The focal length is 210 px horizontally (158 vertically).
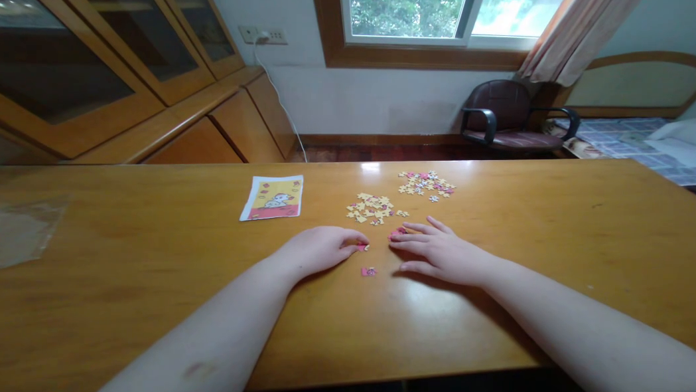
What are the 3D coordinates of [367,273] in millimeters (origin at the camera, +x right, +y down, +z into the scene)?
(32, 159, 324)

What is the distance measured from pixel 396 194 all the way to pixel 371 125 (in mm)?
1580

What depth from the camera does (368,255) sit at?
1.142 ft

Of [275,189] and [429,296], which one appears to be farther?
[275,189]

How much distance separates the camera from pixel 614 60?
3.282ft

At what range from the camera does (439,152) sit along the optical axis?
172.2 cm

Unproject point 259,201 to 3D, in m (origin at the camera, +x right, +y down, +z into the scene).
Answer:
(-0.178, 0.014, 0.466)

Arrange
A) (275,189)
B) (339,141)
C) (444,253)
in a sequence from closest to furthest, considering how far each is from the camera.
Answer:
(444,253) → (275,189) → (339,141)

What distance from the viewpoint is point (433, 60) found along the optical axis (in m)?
1.24

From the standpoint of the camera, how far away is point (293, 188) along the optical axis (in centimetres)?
48.9

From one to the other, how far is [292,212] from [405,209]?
0.744ft

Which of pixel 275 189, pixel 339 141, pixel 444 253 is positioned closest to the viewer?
pixel 444 253

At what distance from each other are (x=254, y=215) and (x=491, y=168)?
576 mm

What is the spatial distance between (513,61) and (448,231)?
178.3 cm

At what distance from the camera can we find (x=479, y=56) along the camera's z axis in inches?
46.60

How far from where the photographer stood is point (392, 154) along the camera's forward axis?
1787 millimetres

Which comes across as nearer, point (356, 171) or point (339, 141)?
point (356, 171)

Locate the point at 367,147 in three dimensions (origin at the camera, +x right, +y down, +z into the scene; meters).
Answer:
(0.178, -0.580, 1.837)

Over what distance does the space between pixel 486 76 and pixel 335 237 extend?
183.9 centimetres

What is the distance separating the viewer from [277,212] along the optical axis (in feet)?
1.44

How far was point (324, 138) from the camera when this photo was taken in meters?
1.87

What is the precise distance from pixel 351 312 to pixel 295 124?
1.78 metres
